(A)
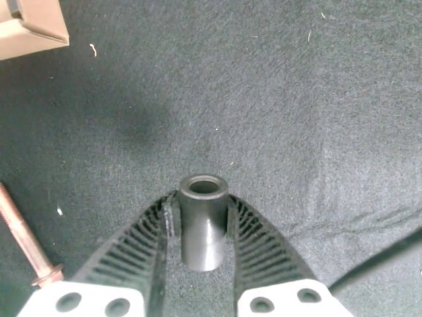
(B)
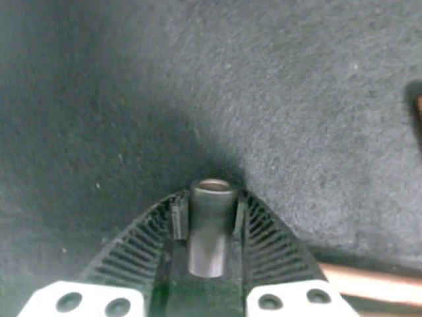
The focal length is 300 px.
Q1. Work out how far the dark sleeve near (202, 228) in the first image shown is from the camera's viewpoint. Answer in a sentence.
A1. The depth of the dark sleeve near (202, 228) in the first image shown is 11.8 centimeters.

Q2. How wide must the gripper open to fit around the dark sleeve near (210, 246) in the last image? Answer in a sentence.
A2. The width across the dark sleeve near (210, 246) in the last image works out to 1.9 centimeters.

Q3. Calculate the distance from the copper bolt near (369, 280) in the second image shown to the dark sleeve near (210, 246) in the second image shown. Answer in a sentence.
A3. The distance separating the copper bolt near (369, 280) in the second image shown and the dark sleeve near (210, 246) in the second image shown is roughly 7.8 centimeters.

